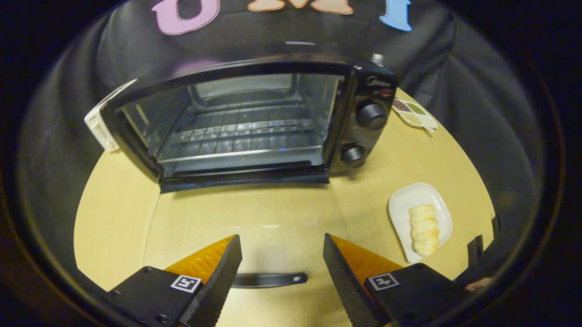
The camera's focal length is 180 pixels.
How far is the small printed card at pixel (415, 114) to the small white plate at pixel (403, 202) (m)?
0.365
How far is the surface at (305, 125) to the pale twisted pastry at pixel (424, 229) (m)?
0.284
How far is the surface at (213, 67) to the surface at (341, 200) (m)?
0.263
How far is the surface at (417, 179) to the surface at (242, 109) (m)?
0.403
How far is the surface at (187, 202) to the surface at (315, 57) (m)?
0.300
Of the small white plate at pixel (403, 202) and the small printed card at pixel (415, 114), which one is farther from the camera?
small printed card
